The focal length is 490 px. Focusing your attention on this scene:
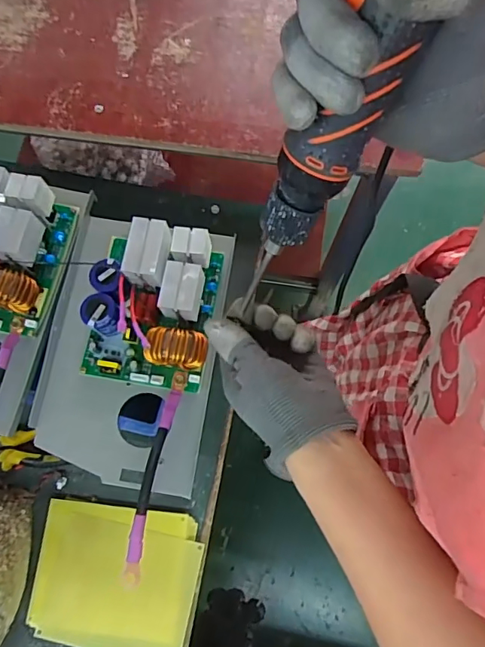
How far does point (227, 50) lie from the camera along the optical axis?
0.634 metres

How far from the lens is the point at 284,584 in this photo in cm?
118.5

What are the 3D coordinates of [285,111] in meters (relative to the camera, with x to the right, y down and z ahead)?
(0.019, -0.093, 0.217)

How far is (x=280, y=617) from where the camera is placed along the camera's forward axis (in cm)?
117.0

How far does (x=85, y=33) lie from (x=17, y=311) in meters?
0.392

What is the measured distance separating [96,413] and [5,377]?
0.321ft

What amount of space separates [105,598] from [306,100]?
1.746ft

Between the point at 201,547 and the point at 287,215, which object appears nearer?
the point at 287,215

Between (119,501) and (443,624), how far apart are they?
0.376 m

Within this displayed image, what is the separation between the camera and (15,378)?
50.1cm

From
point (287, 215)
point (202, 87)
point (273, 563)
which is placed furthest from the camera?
point (273, 563)

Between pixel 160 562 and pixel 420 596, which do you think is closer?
pixel 420 596

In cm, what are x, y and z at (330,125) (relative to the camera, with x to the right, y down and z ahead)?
(4.2, -9.3, 23.2)

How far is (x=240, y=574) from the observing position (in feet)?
3.890

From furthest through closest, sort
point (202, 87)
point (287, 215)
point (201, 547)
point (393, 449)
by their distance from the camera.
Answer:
point (202, 87), point (201, 547), point (393, 449), point (287, 215)

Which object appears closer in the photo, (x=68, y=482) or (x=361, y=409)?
(x=361, y=409)

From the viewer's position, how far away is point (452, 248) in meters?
0.455

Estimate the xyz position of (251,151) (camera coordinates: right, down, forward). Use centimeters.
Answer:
(1.0, -20.6, 59.4)

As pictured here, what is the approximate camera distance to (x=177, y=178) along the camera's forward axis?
42.22 inches

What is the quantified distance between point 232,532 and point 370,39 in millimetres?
1239

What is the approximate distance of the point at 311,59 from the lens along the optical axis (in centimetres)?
20.7

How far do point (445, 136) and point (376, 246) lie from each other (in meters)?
1.027

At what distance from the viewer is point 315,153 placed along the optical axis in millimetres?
241
